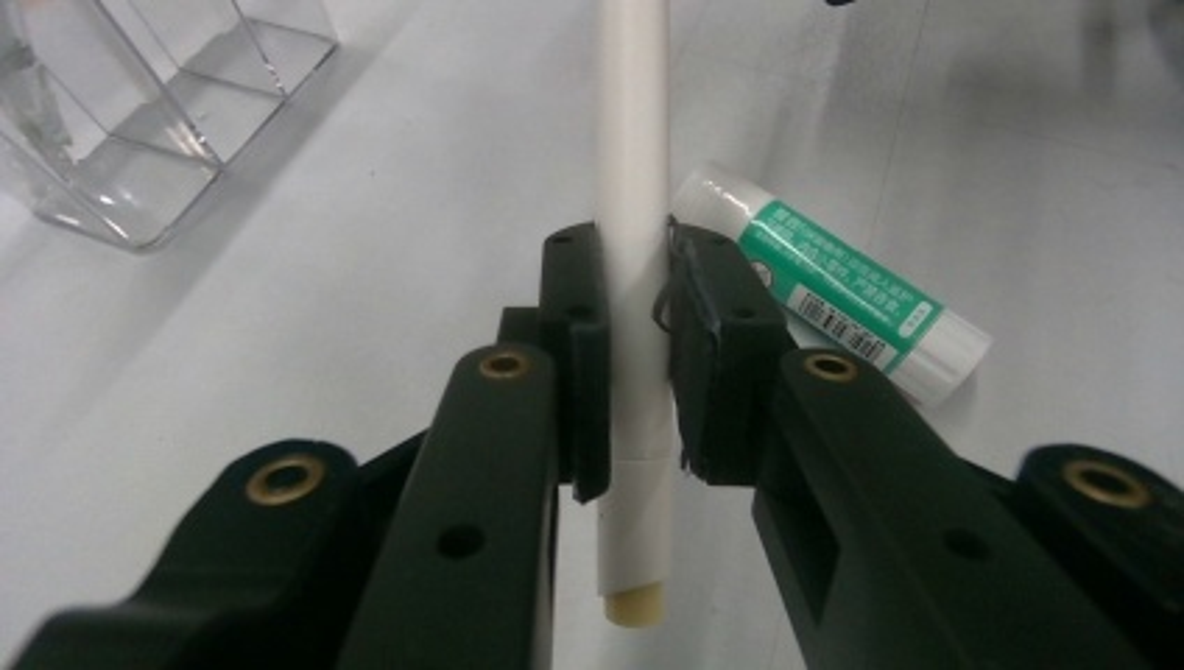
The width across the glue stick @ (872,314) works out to 2.4 cm.
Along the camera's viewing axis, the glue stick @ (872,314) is 16.5 cm out.
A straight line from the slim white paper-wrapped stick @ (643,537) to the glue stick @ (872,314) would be 10.5 cm long.
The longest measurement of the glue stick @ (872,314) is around 9.5 cm.
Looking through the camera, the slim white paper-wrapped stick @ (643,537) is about 9.5 cm away.
